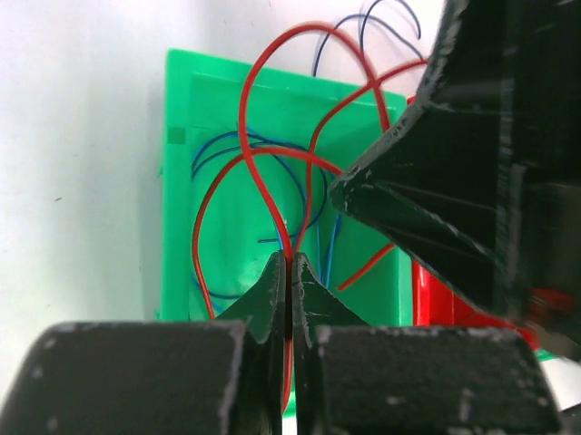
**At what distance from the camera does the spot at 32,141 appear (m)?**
0.183m

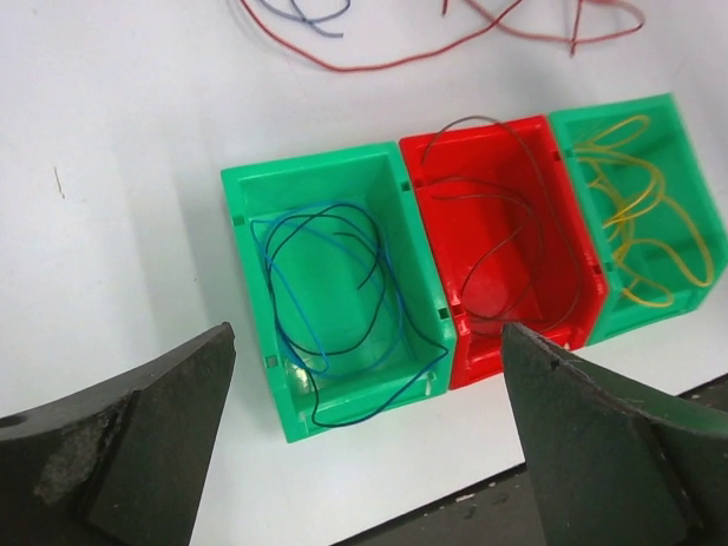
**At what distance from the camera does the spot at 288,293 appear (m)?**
0.354m

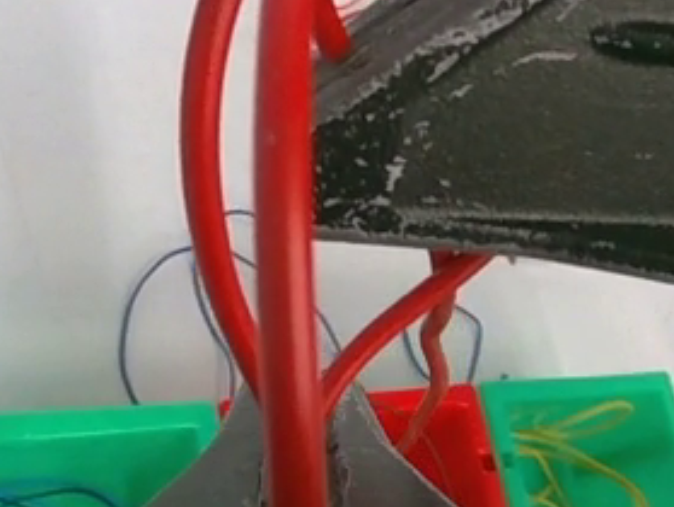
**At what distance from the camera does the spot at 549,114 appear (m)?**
0.096m

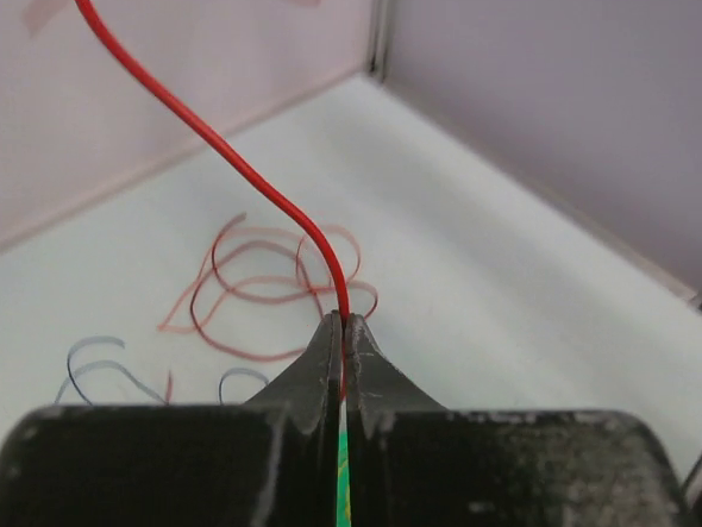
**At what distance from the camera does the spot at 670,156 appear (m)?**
0.576m

